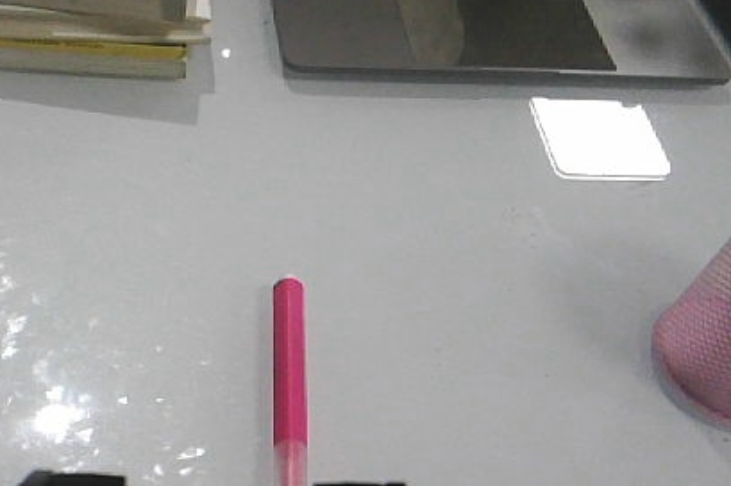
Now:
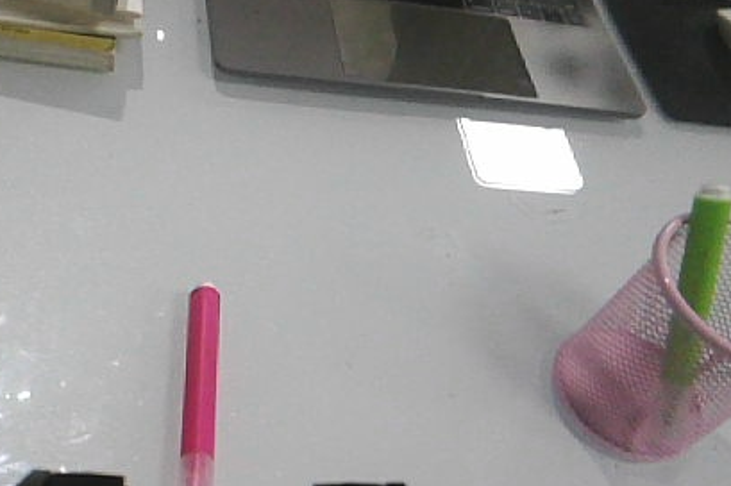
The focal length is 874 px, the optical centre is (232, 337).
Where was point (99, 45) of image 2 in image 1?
[170, 54]
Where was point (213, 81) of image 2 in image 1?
[284, 80]
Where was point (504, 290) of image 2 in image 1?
[594, 265]
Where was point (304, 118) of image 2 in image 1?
[376, 109]
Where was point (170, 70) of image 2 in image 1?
[241, 72]
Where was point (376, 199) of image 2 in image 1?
[454, 183]
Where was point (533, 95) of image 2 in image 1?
[611, 68]
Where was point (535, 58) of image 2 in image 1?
[610, 30]
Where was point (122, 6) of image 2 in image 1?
[191, 12]
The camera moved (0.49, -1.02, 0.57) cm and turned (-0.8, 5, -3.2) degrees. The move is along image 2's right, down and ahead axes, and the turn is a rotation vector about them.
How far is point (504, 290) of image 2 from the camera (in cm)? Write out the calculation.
Same point in image 1: (594, 265)
Lens distortion: small
Without the rotation = (594, 265) rotated by (0.8, -5, 3.2) degrees = (512, 273)
Shift in y = 273 - 290 = -17 px
Pixels from centre = 273 - 337 = -64 px
Depth = (focal length * move down - pixels from centre * move ahead) / shift = (874 * (-1.02) - (-64) * 0.57) / (-17) = (-891.48 - (-36.48)) / (-17) = -855 / (-17) = 50.3 cm
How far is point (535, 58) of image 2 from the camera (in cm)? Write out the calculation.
Same point in image 1: (610, 30)
Lens distortion: small
Without the rotation = (610, 30) rotated by (0.8, -5, 3.2) degrees = (540, 46)
Shift in y = 46 - 58 = -12 px
Pixels from centre = 46 - 337 = -291 px
Depth = (focal length * move down - pixels from centre * move ahead) / shift = (874 * (-1.02) - (-291) * 0.57) / (-12) = (-891.48 - (-165.87)) / (-12) = -725.61 / (-12) = 60.5 cm
